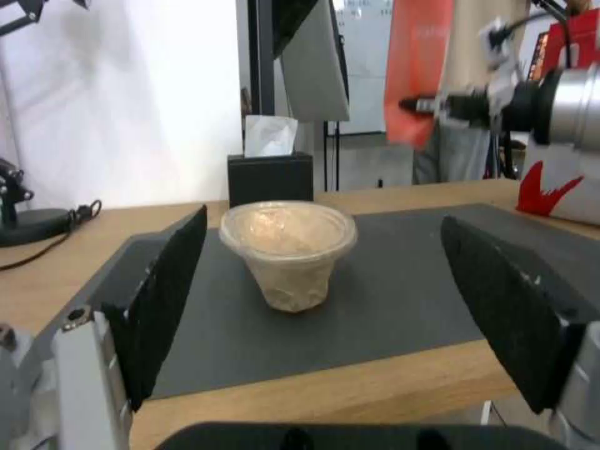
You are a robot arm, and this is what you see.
distance camera to the point at (381, 336): 31 centimeters.
the point at (159, 304) z distance from camera: 9 centimeters.
larger camera distance the point at (248, 357) or the point at (154, 47): The point at (154, 47).
depth to the point at (331, 330): 32 centimeters.
deeper of the point at (77, 348) and the point at (337, 329): The point at (337, 329).
estimated 3D distance, the point at (248, 357) to the point at (337, 329): 10 centimeters.
